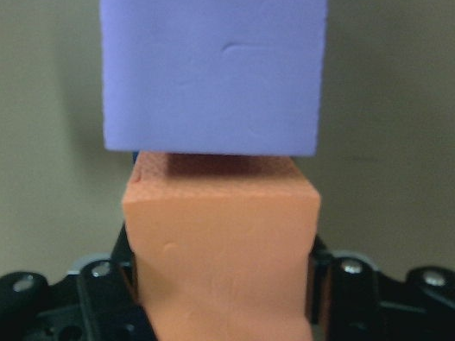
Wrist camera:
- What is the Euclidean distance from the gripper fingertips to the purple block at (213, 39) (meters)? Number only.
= 0.083
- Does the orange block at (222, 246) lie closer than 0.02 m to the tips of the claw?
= No.
